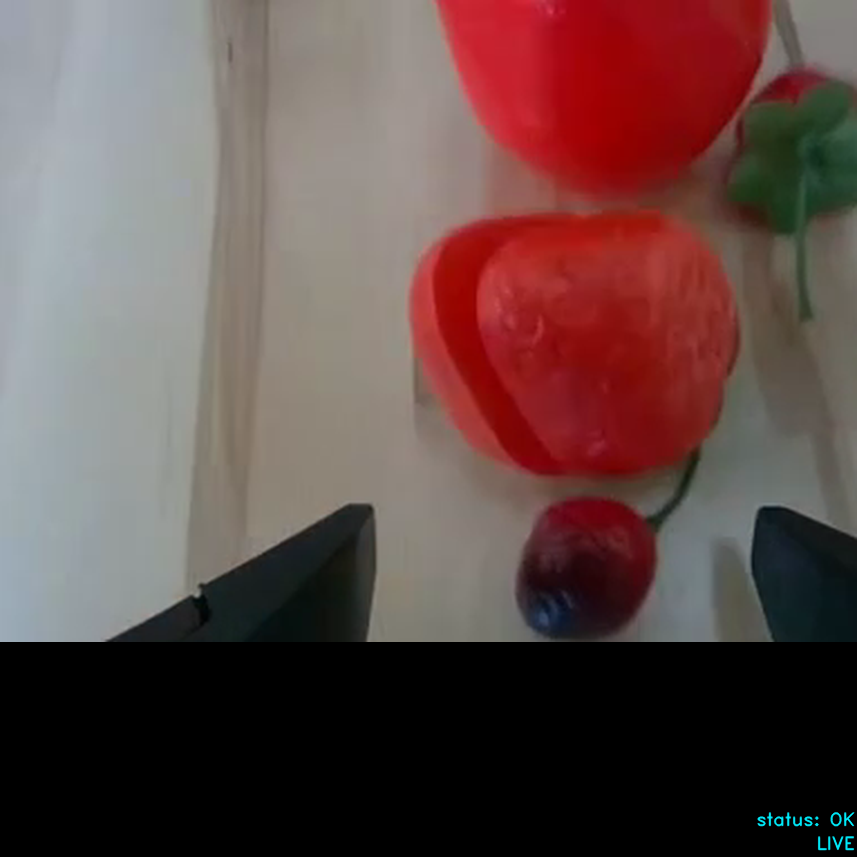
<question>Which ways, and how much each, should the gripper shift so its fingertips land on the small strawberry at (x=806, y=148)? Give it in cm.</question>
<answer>right: 4.6; up: 5.5; forward: 4.4</answer>
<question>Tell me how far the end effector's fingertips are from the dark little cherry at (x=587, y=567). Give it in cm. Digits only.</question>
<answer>0.6</answer>
